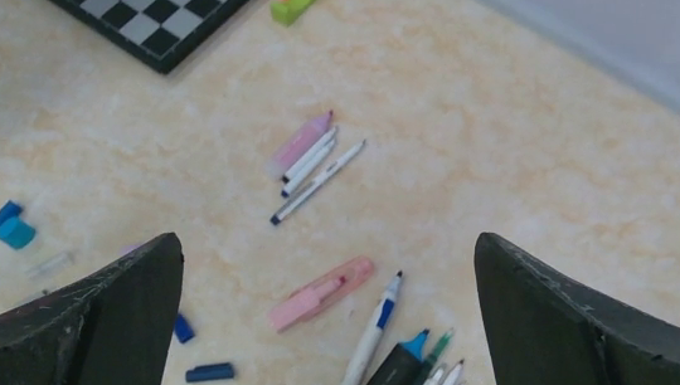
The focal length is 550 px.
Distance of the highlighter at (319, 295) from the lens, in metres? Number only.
0.506

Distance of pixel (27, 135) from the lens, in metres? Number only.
0.600

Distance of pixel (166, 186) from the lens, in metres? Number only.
0.569

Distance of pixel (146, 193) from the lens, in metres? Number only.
0.567

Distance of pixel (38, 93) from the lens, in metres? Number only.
0.625

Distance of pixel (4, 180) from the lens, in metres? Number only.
0.576

